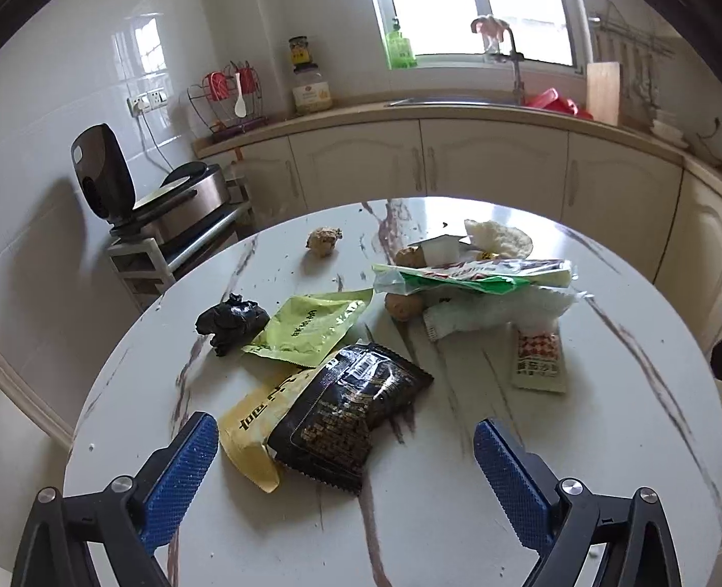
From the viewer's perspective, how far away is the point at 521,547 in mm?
118

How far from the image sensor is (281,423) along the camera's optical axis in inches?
7.06

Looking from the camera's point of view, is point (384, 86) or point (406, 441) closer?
point (406, 441)

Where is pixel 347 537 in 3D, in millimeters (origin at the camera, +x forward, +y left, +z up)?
(141, 5, -133)

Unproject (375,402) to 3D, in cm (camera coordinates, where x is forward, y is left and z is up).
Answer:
(19.4, -1.0, -6.8)

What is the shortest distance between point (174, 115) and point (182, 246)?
604 millimetres

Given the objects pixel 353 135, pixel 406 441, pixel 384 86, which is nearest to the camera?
pixel 406 441

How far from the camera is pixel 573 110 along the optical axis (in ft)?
2.457

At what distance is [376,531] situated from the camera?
0.142m

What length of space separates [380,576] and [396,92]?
1.534 metres

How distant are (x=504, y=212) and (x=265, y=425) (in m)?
0.398

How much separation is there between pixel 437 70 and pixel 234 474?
150.0 centimetres

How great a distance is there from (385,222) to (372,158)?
61.4 cm

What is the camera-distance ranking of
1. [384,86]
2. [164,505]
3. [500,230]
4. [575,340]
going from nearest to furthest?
[164,505] < [575,340] < [500,230] < [384,86]

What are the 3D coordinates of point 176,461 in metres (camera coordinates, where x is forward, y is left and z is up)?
(0.074, 0.054, -0.048)

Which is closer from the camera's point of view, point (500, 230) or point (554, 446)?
point (554, 446)

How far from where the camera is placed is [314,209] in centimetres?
112.0

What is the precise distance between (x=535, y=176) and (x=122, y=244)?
1.224m

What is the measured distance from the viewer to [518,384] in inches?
7.99

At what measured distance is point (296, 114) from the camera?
1285mm

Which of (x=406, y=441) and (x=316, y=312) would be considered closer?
(x=406, y=441)

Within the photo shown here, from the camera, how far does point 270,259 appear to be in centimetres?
40.1

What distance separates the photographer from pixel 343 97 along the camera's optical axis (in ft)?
4.252
